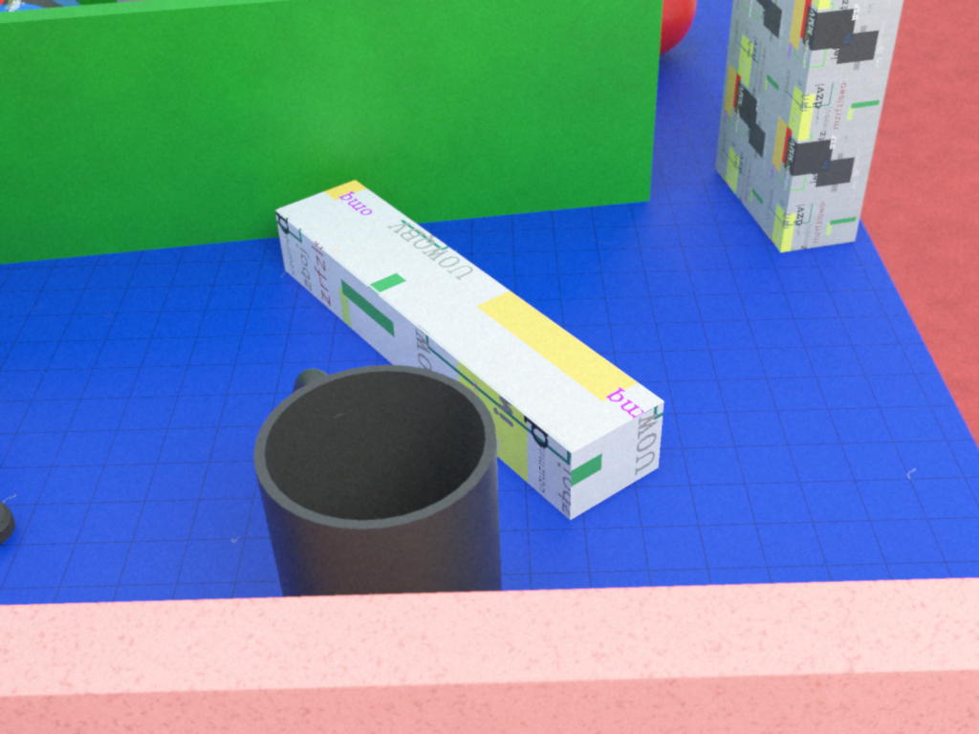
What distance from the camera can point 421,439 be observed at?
1.159 feet

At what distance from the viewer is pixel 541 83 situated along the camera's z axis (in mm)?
540

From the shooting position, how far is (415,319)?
454 mm

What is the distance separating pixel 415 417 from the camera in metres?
0.348

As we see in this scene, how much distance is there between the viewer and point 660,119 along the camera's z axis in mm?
661

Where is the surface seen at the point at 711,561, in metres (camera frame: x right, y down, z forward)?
(0.078, 0.068, 0.396)

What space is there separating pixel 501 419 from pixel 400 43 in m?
0.198

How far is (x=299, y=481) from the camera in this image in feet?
1.129

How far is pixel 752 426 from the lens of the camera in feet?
1.477

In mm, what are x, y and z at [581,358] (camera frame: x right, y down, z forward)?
(35, -3, 431)

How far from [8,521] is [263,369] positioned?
0.122 m

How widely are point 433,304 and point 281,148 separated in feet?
0.448

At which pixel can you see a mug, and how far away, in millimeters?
[378,472], 364 millimeters

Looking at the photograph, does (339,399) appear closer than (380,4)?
Yes

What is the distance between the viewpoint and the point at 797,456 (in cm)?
43.6

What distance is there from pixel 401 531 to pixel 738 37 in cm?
36.4

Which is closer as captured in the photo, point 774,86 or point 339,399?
point 339,399

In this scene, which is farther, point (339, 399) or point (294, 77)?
point (294, 77)
